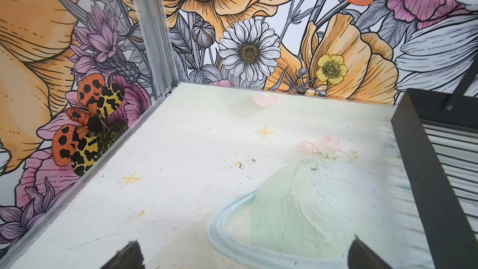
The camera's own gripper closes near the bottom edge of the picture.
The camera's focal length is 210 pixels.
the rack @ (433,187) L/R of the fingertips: right
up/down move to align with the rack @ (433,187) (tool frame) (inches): 1.5 down
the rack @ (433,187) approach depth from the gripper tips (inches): 3.4
